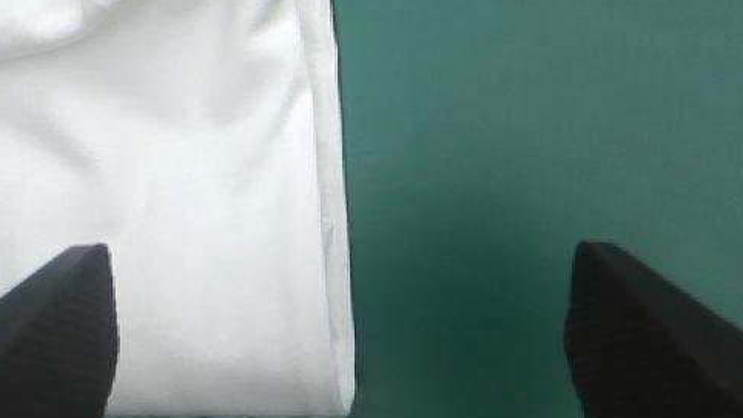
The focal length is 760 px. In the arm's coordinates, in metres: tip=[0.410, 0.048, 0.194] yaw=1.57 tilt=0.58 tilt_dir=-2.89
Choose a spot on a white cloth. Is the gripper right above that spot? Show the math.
White cloth: at (108, 71)
Going straight down, the gripper lands at: (389, 275)
Error right in the picture ≈ -0.086 m
Error up in the picture ≈ 0.060 m
Picture right, in the arm's axes = (cos(yaw), sin(yaw)) = (cos(1.57), sin(1.57)) = (0.001, 1.000)
Picture up, in the arm's axes = (-sin(yaw), cos(yaw)) = (-1.000, 0.001)
Move = error right × picture right + error up × picture up = -0.086 × (0.001, 1.000) + 0.060 × (-1.000, 0.001) = (-0.060, -0.086) m
Goal = tip + move = (0.410, 0.048) + (-0.060, -0.086) = (0.350, -0.038) m
Length of the move = √((-0.060)² + (-0.086)²) = 0.105 m
Lined up (within 0.02 m)? 0.105 ≥ 0.02, so no
